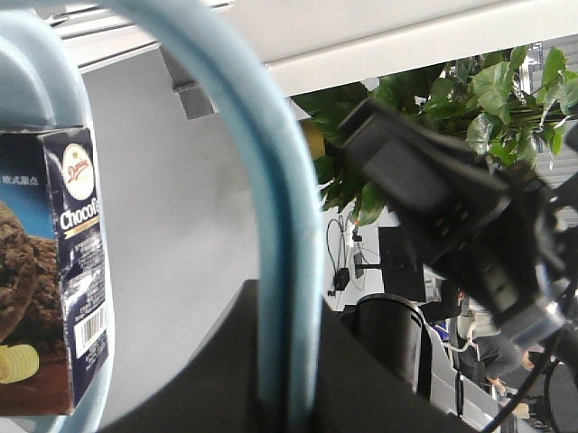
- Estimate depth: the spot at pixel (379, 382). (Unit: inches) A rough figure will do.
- 3 in
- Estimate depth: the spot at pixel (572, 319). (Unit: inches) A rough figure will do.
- 11 in
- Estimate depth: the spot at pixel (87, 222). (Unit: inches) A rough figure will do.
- 8 in
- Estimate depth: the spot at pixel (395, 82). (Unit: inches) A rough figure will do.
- 63 in
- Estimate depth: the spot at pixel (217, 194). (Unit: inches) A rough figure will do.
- 69 in
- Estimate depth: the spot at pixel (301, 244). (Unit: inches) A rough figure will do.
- 3 in
